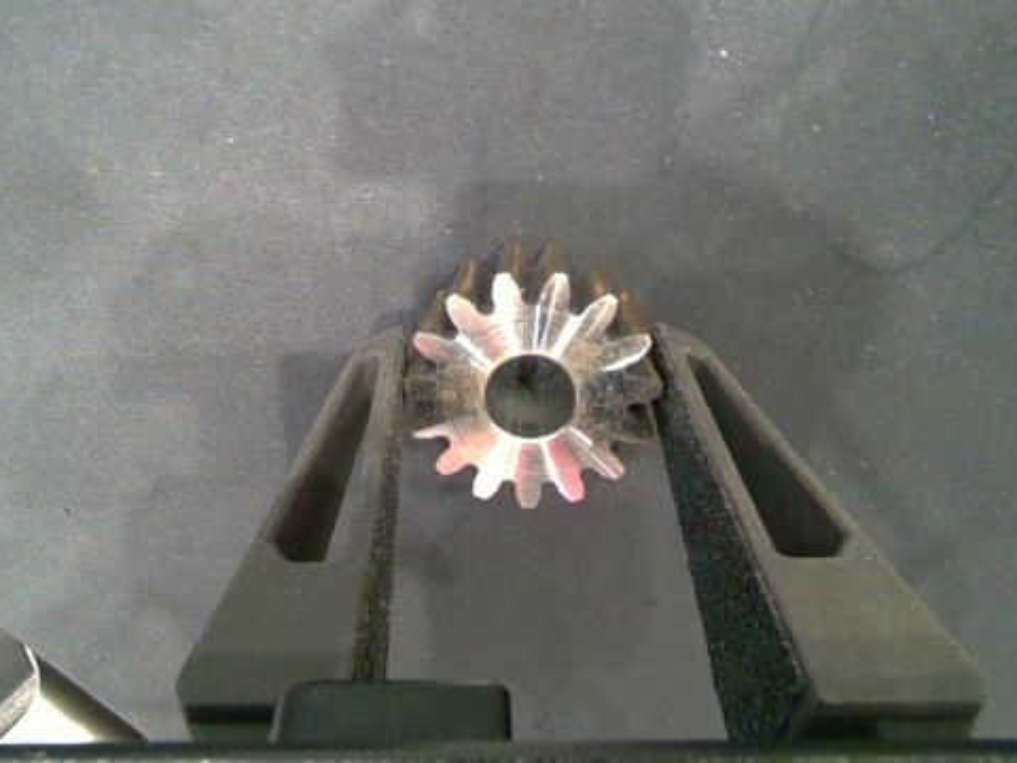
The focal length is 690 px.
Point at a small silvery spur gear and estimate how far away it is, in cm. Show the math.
Position in the image: (530, 384)
Edges: (431, 312), (618, 440)
Apparent size = √((618 − 431)² + (440 − 312)²) = 227 px
True size ≈ 3.8 cm
Distance = focal length × true size ÷ apparent size = 690 × 3.8 ÷ 227 = 11.6 cm
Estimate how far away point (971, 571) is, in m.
0.145
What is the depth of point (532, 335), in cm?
10.9
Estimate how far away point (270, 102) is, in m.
0.121
